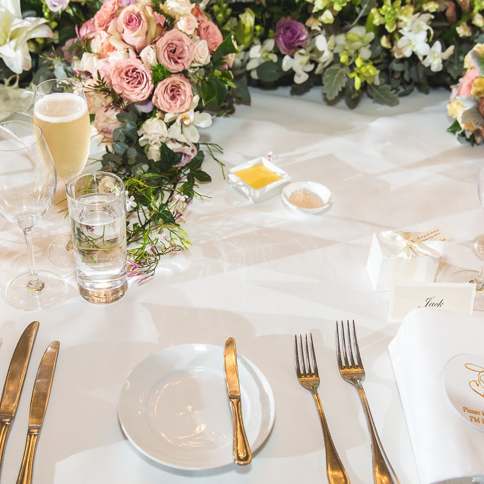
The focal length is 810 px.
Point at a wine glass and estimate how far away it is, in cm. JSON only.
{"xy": [22, 200], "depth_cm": 86.6}
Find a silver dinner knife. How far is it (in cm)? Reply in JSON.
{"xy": [4, 424], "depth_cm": 76.8}
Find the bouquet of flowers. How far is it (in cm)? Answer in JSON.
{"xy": [153, 104], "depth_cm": 110.1}
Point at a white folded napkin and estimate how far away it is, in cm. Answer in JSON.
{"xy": [443, 422], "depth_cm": 73.7}
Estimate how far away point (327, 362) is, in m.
0.859
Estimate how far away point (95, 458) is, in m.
0.756
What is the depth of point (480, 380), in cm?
76.8
